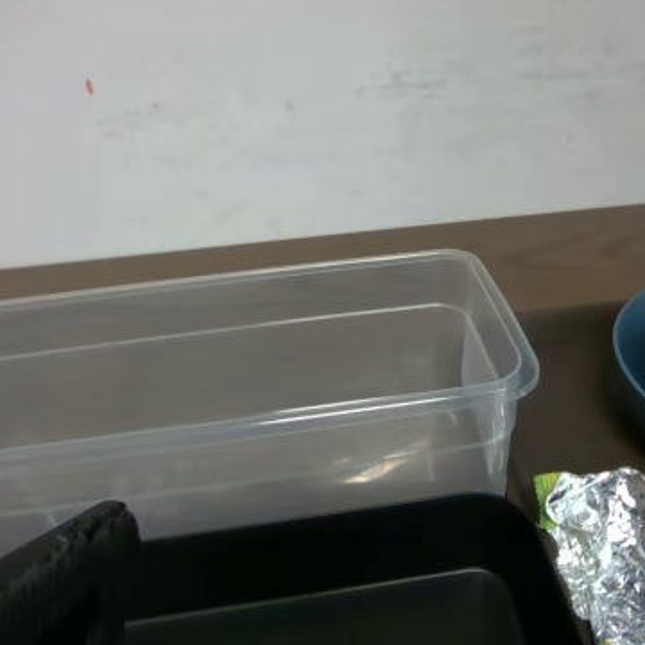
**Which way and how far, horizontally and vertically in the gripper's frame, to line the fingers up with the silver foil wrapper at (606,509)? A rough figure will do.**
94 mm to the right / 118 mm down

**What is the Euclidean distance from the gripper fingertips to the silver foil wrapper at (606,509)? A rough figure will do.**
198 mm

